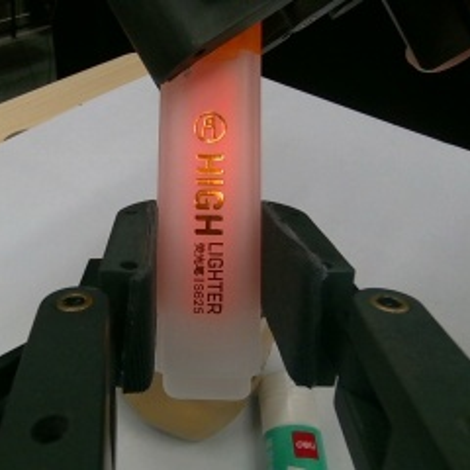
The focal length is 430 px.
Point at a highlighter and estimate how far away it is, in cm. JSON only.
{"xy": [206, 357], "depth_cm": 9.0}
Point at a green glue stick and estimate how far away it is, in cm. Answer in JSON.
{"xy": [294, 445], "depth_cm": 17.5}
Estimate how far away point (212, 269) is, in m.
0.089
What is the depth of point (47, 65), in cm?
187.3
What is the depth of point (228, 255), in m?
0.089
